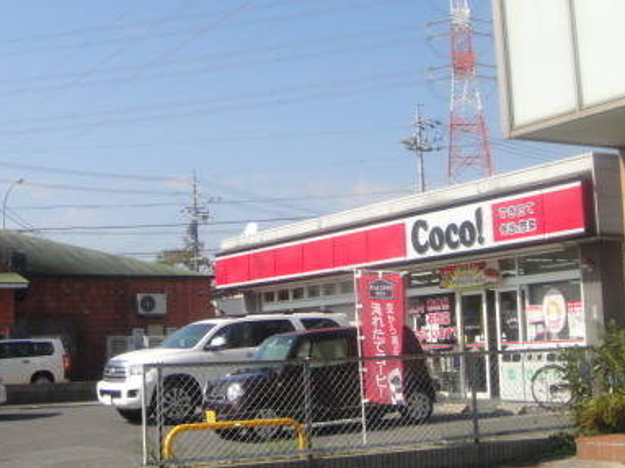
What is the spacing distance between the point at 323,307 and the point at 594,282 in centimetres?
883

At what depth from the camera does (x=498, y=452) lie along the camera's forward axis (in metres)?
11.4

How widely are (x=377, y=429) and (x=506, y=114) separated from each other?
408 centimetres

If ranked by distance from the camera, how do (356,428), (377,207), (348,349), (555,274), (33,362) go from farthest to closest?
(33,362) > (377,207) > (555,274) > (348,349) > (356,428)

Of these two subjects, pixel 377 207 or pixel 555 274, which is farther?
pixel 377 207

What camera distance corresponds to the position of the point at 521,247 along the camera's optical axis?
18.1 metres

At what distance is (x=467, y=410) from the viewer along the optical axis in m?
11.4

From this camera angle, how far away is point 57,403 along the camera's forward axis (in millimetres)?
26335

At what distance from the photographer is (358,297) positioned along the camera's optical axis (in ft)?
44.1

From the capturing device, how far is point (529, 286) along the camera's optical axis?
18.8 meters

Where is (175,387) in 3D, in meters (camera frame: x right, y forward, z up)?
(-1.39, 9.83, -1.55)

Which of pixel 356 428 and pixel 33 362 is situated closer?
pixel 356 428

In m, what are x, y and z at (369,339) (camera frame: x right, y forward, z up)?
(0.75, 13.16, -1.41)

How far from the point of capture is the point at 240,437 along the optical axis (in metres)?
9.72

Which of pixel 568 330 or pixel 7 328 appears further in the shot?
pixel 7 328

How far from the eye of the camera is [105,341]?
122 ft

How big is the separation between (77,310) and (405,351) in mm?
24959

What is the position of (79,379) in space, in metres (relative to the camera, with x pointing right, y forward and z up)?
(-8.77, 36.23, -5.47)

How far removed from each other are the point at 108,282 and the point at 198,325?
66.3ft

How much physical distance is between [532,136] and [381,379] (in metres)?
3.44

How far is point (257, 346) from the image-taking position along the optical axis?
17797mm

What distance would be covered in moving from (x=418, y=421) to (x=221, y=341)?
23.4ft

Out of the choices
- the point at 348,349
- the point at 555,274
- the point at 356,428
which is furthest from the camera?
the point at 555,274
